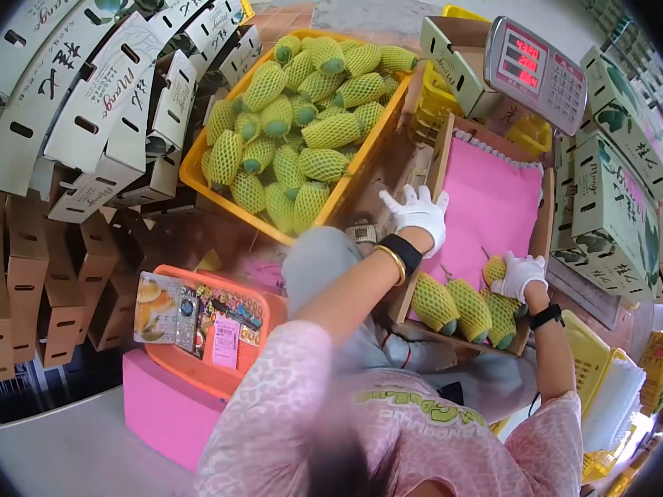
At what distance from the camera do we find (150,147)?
449 mm

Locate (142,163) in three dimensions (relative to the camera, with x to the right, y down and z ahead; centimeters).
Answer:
(-37.2, -17.0, 38.0)

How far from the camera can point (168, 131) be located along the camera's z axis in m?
0.447

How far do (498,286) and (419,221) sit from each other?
0.770ft

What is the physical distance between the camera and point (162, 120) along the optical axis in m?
0.417

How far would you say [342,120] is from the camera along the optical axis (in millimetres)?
483

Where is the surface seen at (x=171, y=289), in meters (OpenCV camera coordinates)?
(-0.452, 0.117, 0.610)

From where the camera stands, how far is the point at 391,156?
86.0cm

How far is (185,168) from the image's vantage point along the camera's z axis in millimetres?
542

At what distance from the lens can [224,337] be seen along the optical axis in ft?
1.970

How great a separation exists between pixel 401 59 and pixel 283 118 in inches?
13.44

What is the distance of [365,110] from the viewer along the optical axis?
53.4 cm

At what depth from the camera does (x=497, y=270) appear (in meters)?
0.426

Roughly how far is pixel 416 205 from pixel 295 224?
28.7 centimetres

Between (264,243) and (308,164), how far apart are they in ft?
1.267

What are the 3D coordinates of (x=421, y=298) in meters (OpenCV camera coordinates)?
(0.157, 0.086, 0.417)
